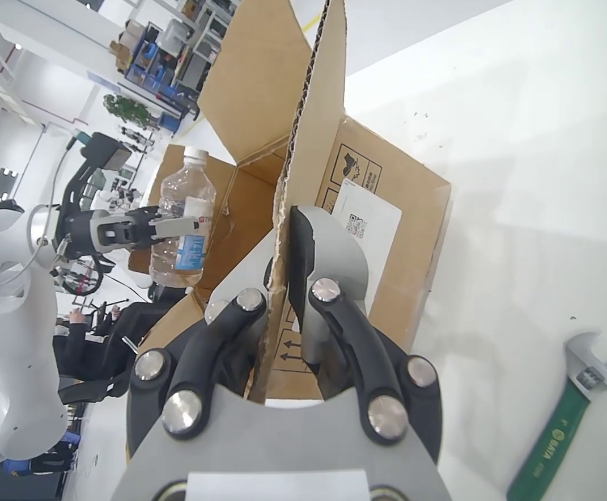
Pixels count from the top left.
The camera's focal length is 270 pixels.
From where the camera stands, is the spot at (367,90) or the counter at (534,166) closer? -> the counter at (534,166)
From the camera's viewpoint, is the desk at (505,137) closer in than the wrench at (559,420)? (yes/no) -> no
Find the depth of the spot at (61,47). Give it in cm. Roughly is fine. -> 371 cm
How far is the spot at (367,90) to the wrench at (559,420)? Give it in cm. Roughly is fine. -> 53 cm
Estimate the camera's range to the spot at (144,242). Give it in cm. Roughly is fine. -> 31 cm
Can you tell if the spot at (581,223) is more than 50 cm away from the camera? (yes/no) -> no
